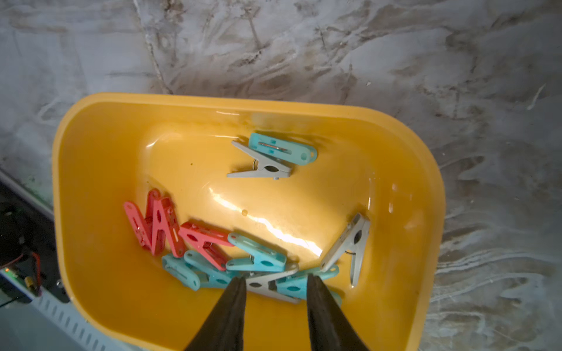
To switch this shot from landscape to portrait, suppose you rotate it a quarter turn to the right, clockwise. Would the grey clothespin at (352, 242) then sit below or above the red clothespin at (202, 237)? below
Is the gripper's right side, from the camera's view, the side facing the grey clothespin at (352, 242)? yes
